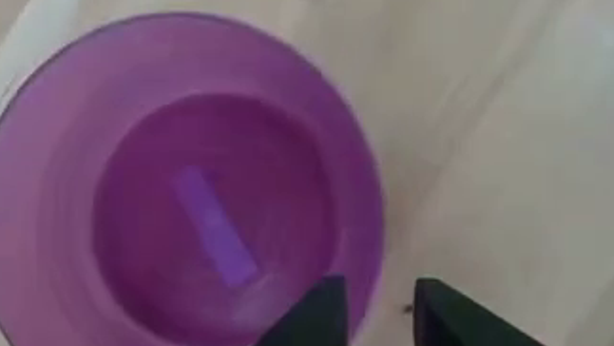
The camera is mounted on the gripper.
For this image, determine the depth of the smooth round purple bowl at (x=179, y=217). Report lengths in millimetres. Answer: The camera is 221 millimetres from the smooth round purple bowl at (x=179, y=217).
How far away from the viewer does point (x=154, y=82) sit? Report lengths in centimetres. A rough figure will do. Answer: The depth is 22 centimetres.
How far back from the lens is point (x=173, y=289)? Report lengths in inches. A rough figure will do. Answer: 9 inches.
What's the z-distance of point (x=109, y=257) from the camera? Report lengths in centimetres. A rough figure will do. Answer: About 22 centimetres.
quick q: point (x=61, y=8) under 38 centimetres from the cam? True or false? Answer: True.
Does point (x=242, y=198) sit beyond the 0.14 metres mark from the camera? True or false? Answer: True.
